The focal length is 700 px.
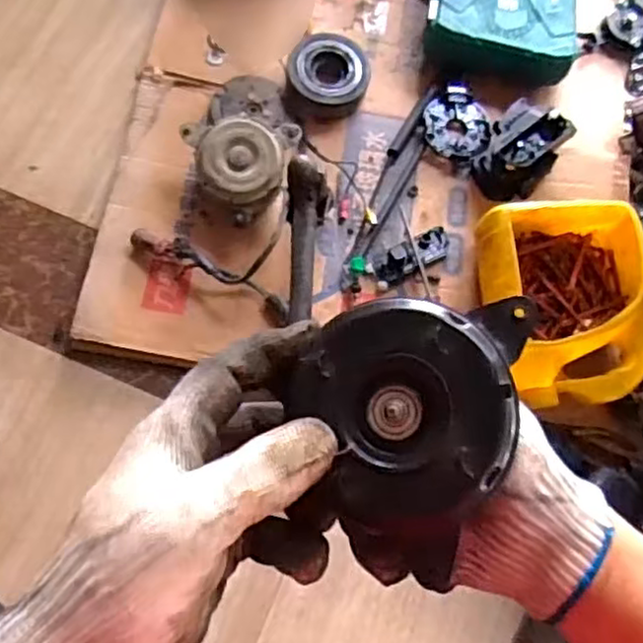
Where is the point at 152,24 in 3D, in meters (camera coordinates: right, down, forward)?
(-0.223, -0.391, 0.918)

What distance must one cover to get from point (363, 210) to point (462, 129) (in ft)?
0.56

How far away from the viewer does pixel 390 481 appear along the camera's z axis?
27.9cm

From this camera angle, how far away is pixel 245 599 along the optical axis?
2.350 feet

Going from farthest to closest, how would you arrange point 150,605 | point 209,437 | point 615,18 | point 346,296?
point 615,18 > point 346,296 > point 209,437 > point 150,605

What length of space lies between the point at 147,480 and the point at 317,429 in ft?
0.21

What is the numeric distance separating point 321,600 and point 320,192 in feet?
1.42

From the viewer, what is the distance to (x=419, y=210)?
0.86 metres

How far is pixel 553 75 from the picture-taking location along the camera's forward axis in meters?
0.89

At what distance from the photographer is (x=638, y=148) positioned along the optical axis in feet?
3.04

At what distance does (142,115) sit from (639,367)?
65.7 cm

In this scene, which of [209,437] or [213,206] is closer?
[209,437]

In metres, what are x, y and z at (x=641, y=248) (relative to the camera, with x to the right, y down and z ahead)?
(0.353, -0.081, 0.771)

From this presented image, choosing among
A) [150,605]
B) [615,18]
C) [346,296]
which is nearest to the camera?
[150,605]

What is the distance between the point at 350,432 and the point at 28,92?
2.599ft

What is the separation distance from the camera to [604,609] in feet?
1.00

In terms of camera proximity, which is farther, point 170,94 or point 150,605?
point 170,94

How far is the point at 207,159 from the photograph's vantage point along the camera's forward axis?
783mm

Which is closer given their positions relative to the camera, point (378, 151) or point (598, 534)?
point (598, 534)

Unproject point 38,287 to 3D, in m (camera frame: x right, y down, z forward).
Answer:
(-0.326, -0.039, 0.803)

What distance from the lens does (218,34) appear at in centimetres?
92.5

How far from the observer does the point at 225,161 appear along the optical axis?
2.570 ft

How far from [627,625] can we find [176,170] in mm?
707
